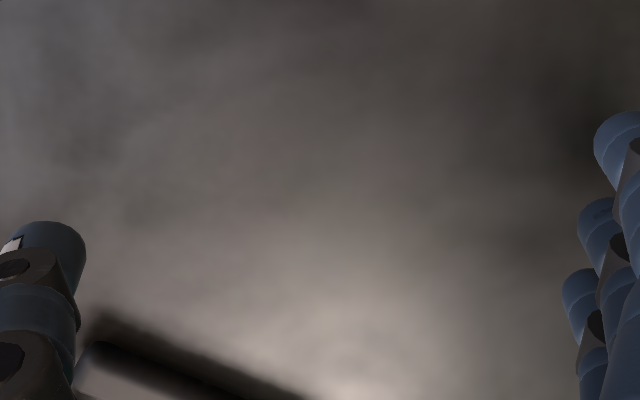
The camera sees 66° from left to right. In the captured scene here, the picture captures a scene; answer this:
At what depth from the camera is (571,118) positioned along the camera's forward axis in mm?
139

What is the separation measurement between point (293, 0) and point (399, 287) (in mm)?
96

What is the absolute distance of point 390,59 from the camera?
0.433 feet

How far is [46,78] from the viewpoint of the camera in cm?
13.4

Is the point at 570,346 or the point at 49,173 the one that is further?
the point at 570,346

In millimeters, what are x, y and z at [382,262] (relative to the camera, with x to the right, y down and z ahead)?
(20, 20, 162)

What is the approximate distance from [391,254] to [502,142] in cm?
4.9

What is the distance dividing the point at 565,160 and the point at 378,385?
105mm

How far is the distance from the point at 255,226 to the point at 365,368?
7.2 cm

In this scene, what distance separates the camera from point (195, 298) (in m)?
0.169

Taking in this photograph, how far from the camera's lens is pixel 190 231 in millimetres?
157

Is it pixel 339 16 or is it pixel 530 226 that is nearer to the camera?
pixel 339 16

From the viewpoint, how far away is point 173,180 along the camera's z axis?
0.148 metres

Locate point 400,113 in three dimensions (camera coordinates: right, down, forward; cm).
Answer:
(2.3, -2.4, 13.9)

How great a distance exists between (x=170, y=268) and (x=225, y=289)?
0.019 metres

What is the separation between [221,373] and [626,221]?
0.481 feet

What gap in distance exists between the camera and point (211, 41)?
5.11 inches

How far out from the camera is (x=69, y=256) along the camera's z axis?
0.127 meters

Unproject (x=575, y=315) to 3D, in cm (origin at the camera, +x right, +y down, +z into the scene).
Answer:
(6.7, 3.0, 13.0)

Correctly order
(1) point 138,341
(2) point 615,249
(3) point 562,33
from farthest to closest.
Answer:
(1) point 138,341
(3) point 562,33
(2) point 615,249

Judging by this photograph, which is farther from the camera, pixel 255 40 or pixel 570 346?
pixel 570 346

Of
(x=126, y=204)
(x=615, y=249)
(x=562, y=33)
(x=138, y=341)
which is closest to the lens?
(x=615, y=249)

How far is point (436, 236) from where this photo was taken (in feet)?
0.517
